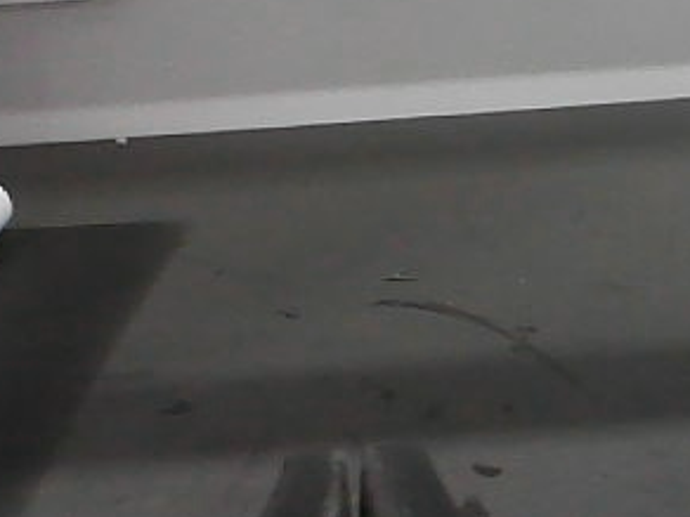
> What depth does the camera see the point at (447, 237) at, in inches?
roughly 30.2 in
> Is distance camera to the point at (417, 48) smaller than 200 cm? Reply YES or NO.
YES
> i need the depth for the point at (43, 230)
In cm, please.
roughly 83.2 cm
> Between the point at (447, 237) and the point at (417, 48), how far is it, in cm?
roughly 31.0 cm
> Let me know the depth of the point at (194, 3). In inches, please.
roughly 39.4 in
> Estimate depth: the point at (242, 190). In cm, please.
roughly 88.7 cm
